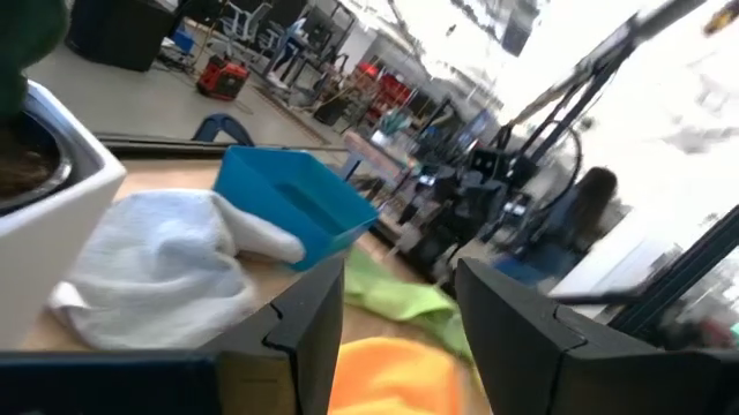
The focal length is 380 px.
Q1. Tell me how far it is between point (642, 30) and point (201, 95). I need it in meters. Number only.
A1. 3.58

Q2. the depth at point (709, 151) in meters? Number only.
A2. 3.49

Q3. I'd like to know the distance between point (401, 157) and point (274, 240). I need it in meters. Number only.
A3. 1.68

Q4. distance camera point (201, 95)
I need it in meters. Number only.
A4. 3.70

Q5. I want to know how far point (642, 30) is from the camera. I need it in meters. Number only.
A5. 1.82

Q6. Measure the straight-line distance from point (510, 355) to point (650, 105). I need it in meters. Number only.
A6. 4.62

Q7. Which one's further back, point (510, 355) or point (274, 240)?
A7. point (274, 240)

